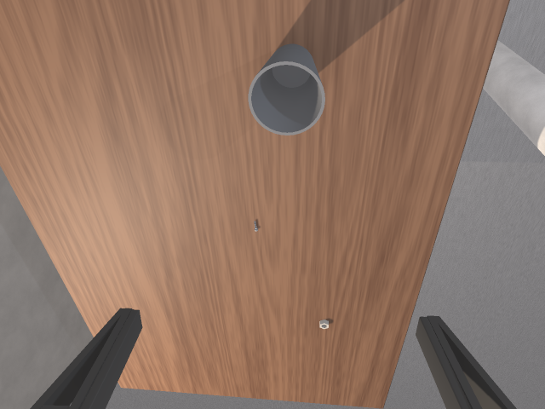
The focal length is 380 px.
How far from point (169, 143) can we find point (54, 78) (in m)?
0.156

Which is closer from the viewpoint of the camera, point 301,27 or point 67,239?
point 301,27

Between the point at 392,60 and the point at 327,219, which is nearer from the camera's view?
the point at 392,60

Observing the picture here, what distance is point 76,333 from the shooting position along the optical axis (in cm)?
99.6

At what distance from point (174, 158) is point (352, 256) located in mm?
313

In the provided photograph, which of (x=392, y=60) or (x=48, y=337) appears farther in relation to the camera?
(x=48, y=337)

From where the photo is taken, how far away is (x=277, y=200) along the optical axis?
55.9 cm

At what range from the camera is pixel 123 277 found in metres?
0.699

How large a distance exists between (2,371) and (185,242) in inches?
19.28

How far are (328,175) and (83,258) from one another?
18.00 inches

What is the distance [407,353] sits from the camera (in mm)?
2271

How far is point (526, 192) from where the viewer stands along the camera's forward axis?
1.526 m

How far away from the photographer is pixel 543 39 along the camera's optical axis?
1.189 meters

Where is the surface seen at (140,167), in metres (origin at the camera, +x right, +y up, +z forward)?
(-0.188, 0.053, 0.545)

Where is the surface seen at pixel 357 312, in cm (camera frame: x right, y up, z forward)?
(15.4, -19.6, 69.7)

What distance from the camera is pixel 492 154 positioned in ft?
4.727

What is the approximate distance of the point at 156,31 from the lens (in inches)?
16.89
